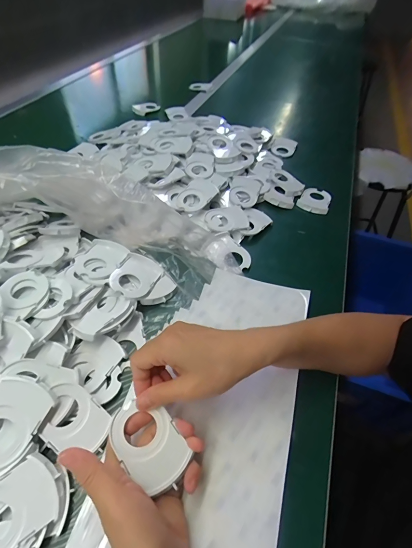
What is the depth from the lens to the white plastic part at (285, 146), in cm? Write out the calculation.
Opposite edges: (271, 143), (294, 151)
Real span across the view ≈ 6.0 cm
Span in pixels = √((294 - 271)² + (151 - 143)²) = 24 px
Focal length ≈ 290 px
Distance from the camera = focal length × real span / span in pixels = 290 × 6.0 / 24 = 72.5 cm
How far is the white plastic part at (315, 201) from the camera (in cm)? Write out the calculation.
Opposite edges: (297, 199), (329, 208)
Real span across the view ≈ 6.5 cm
Span in pixels = √((329 - 297)² + (208 - 199)²) = 33 px
Distance from the camera = focal length × real span / span in pixels = 290 × 6.5 / 33 = 57.1 cm
